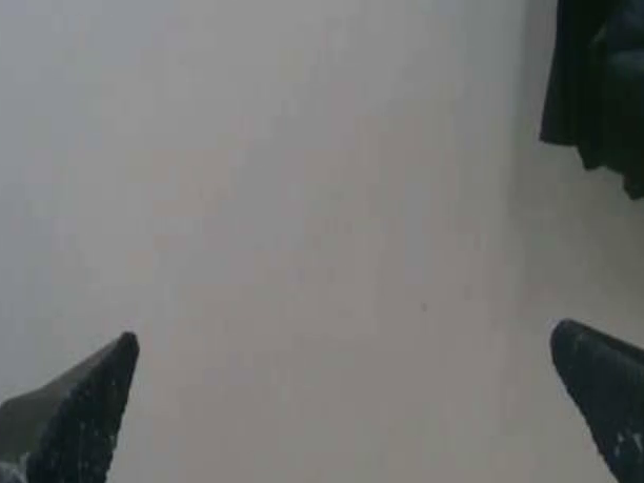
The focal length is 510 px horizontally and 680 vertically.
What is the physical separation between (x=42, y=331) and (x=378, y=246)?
322 millimetres

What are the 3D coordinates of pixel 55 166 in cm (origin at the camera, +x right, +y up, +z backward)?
(-22.6, 4.7, -42.8)

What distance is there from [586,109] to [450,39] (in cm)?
9.8

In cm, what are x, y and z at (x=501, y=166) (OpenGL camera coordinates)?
(14.1, 4.4, -41.4)

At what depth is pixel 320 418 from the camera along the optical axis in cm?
48.2

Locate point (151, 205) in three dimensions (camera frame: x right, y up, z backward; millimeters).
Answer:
(-145, 22, -432)

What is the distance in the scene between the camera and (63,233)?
44.4cm

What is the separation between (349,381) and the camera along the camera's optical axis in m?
0.472

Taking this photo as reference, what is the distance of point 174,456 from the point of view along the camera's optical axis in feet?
1.650

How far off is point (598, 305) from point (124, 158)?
407 millimetres

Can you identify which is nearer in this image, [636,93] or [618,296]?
[636,93]

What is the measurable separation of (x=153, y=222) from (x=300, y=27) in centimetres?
17.4

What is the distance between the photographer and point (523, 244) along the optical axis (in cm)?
43.2

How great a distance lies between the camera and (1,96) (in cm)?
41.3

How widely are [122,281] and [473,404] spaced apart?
32.8cm

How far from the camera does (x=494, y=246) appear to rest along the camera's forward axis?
1.427 feet

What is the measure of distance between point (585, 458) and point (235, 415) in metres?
0.325

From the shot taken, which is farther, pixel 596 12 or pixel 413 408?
pixel 413 408

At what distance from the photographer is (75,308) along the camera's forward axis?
46.5 centimetres

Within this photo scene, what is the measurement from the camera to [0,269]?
0.458m

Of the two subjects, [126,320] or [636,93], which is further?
[126,320]
